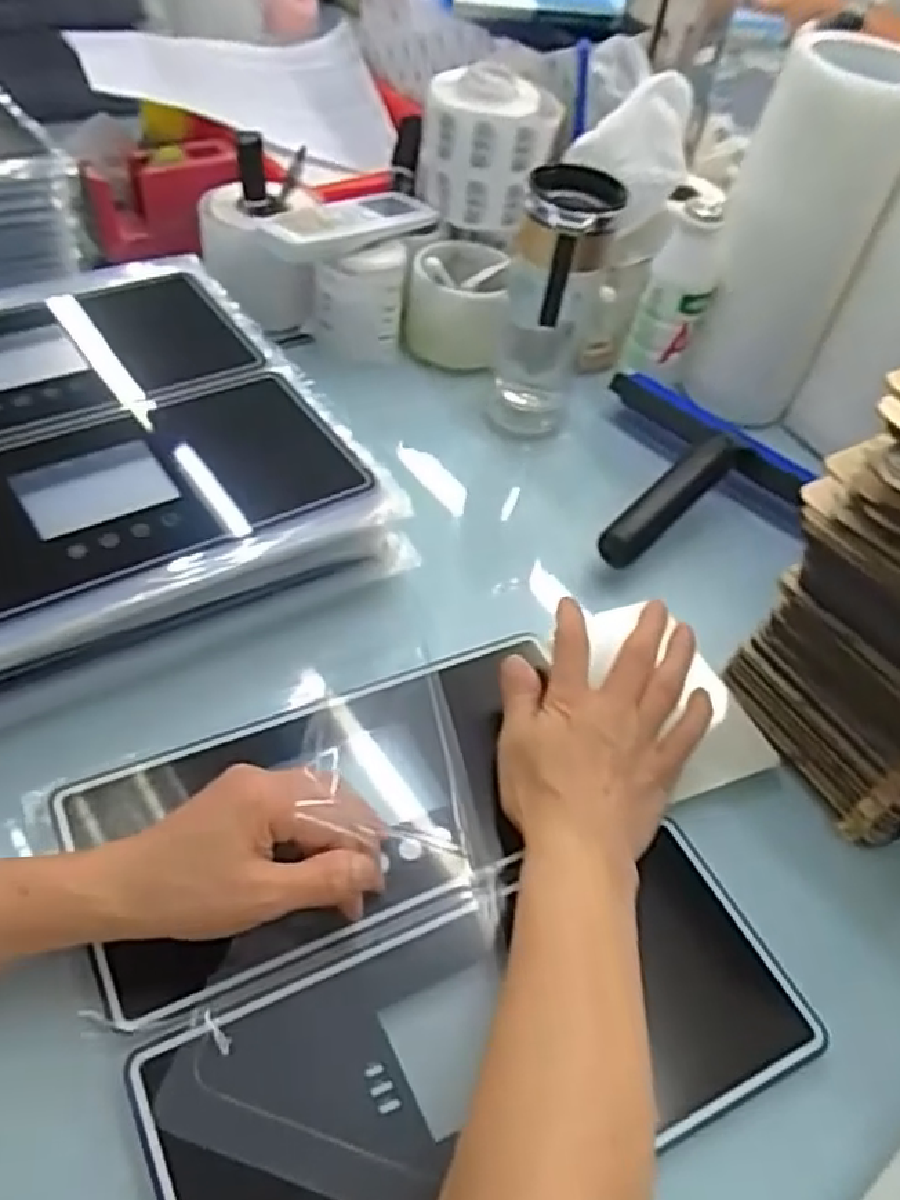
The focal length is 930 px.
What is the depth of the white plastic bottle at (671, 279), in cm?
71.6
